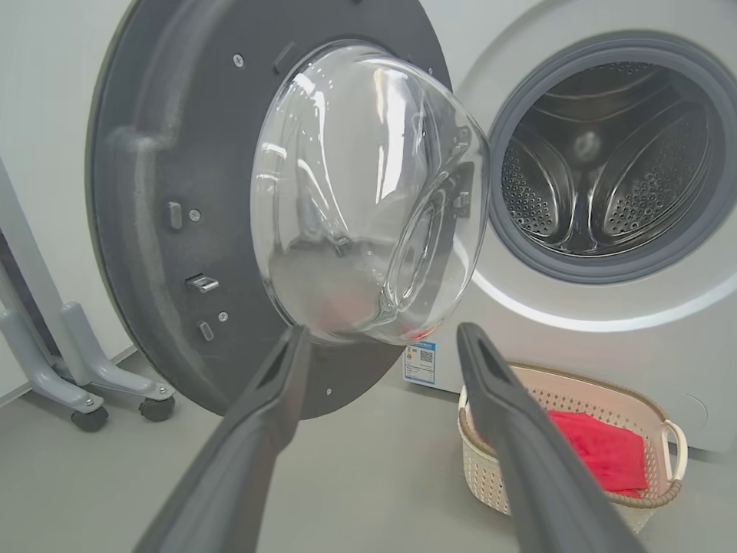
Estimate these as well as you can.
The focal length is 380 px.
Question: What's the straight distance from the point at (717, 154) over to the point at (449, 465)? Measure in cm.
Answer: 53.2 cm.

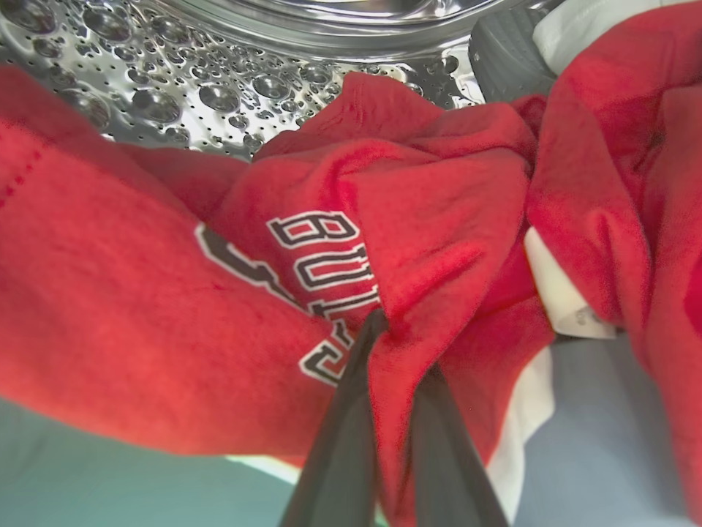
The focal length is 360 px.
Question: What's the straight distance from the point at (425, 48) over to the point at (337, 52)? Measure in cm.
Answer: 6.8 cm.

